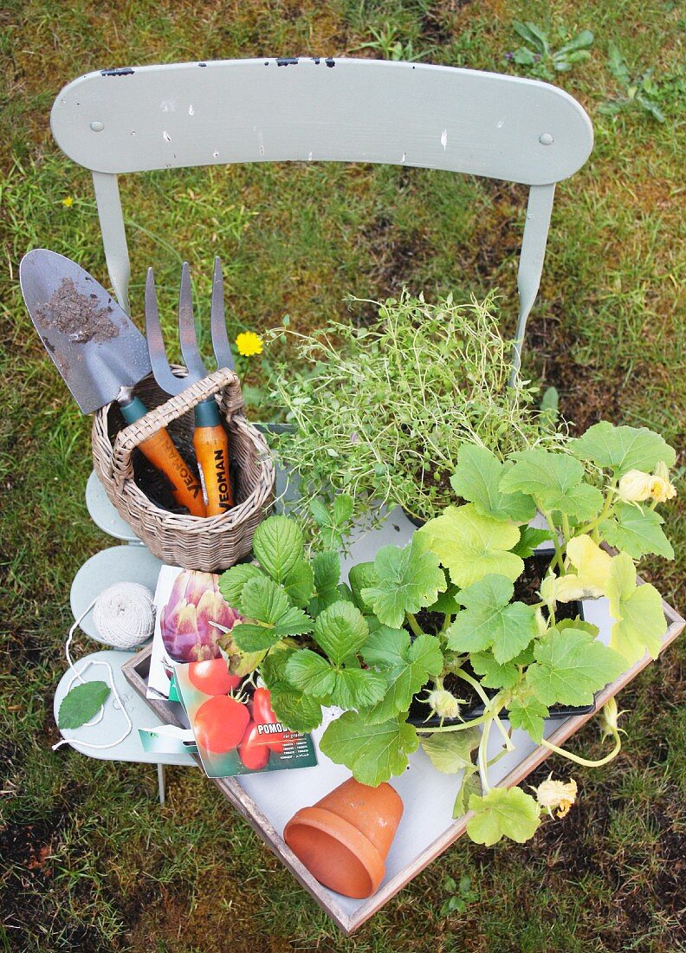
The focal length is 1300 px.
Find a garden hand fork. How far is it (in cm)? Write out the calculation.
Location: (197, 372)
Opposite edges: (183, 263), (221, 513)
Size in pixels = √((221 − 183)² + (513 − 263)²) = 253 px
Physical size ≈ 20.9 cm
Depth = focal length × physical size / size in pixels = 1300 × 20.9 / 253 = 107.4 cm
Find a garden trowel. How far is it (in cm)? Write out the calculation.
Location: (99, 354)
Opposite edges: (30, 251), (203, 515)
Size in pixels = √((203 − 30)² + (515 − 251)²) = 316 px
Physical size ≈ 26.2 cm
Depth = focal length × physical size / size in pixels = 1300 × 26.2 / 316 = 107.8 cm
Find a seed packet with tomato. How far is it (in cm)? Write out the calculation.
Location: (237, 723)
Opposite edges: (174, 668), (307, 768)
Size in pixels = √((307 − 174)² + (768 − 668)²) = 166 px
Physical size ≈ 13.0 cm
Depth = focal length × physical size / size in pixels = 1300 × 13.0 / 166 = 101.8 cm
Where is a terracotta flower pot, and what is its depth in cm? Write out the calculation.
Location: (346, 837)
Opposite edges: (315, 877), (388, 784)
Size in pixels = √((388 − 315)² + (877 − 784)²) = 118 px
Physical size ≈ 8.8 cm
Depth = focal length × physical size / size in pixels = 1300 × 8.8 / 118 = 96.9 cm
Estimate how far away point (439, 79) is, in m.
1.054
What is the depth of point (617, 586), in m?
0.916
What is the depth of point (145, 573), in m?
1.192
